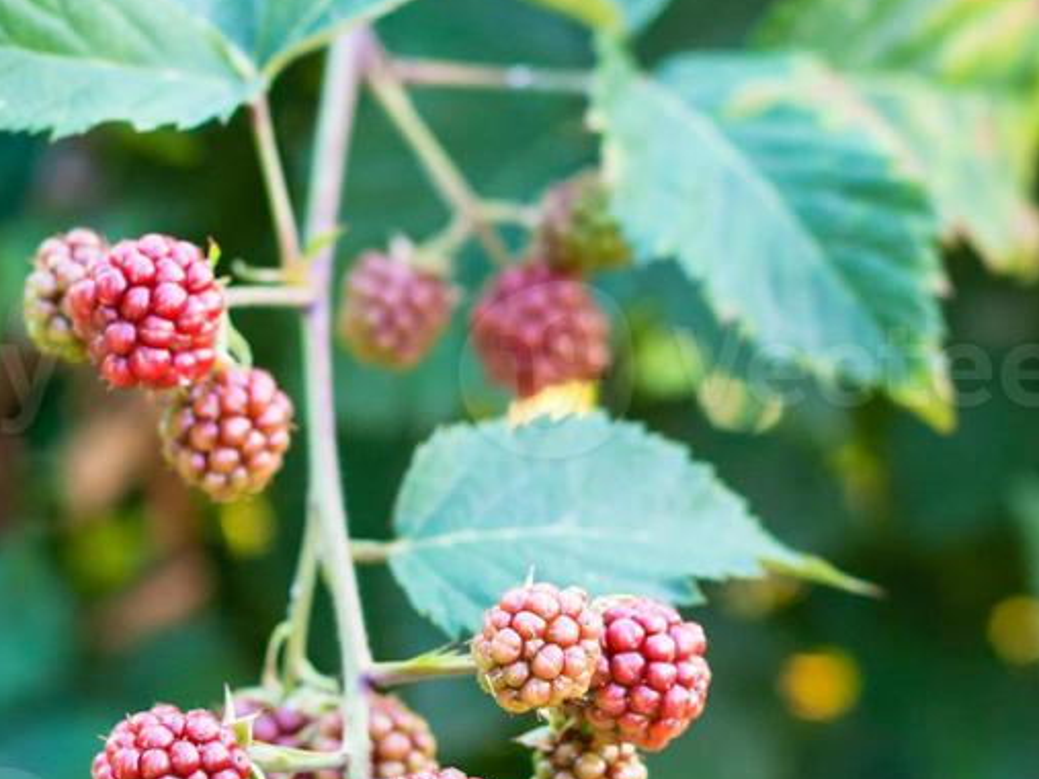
[request] Give the true size of the green leaflet at column 568, row 519 along its longest axis.
[1] 22.8 cm
[2] 49.5 cm
[3] 10.5 cm
[4] 4.8 cm
[reply] 4
[request] Depth estimate for the green leaflet at column 568, row 519, please.
[1] 61.0 cm
[2] 29.3 cm
[reply] 2
